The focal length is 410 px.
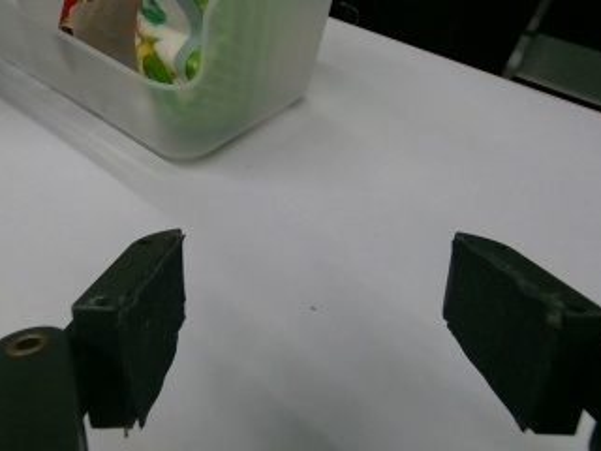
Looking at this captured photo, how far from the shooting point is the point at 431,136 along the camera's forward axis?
0.285m

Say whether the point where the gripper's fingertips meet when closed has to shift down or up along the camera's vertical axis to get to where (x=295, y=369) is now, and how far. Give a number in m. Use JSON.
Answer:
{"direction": "down", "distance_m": 0.047}

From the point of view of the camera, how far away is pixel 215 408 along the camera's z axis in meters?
0.139

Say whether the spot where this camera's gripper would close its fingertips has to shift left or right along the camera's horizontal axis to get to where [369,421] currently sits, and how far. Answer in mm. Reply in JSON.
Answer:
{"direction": "right", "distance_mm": 22}

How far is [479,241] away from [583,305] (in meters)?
0.026

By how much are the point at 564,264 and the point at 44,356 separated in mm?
230

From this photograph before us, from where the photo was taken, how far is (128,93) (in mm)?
204

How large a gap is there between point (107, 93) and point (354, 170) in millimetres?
145

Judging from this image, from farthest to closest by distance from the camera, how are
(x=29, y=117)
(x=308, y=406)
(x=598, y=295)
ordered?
(x=29, y=117) → (x=598, y=295) → (x=308, y=406)

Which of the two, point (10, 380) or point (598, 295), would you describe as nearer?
point (10, 380)

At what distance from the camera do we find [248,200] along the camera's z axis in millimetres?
215

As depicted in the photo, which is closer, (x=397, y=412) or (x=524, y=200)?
(x=397, y=412)

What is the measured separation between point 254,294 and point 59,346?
114 mm

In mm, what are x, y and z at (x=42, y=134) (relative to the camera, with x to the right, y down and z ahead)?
(-153, -54, 231)

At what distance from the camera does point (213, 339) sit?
15.7 centimetres

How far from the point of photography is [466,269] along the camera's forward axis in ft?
0.301

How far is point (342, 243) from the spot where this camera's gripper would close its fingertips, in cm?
9.1

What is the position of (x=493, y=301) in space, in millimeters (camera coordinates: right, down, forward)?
(38, 15, 83)

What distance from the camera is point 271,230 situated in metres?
0.201

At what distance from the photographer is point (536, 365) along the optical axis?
7.2cm

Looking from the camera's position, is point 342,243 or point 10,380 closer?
point 10,380

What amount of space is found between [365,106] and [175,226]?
175 mm

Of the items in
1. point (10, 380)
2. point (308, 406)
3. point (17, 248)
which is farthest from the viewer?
point (17, 248)

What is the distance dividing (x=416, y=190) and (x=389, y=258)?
0.059m

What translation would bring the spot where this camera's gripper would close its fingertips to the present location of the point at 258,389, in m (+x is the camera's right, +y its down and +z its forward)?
(-0.017, 0.053, 0.033)

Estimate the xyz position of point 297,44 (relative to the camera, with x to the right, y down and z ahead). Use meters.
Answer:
(-0.002, -0.108, 0.243)

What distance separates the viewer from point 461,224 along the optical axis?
0.224m
